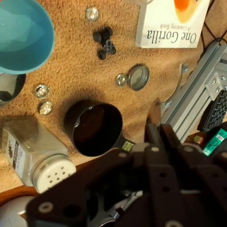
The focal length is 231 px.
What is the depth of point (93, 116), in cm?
35.2
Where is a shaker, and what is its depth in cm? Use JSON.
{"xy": [37, 154], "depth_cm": 21.6}
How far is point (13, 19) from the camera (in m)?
0.227
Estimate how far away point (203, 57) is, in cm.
50.2
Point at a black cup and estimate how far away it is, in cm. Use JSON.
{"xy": [97, 129], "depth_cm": 37.3}
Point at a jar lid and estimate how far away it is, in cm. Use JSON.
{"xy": [138, 77], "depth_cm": 38.3}
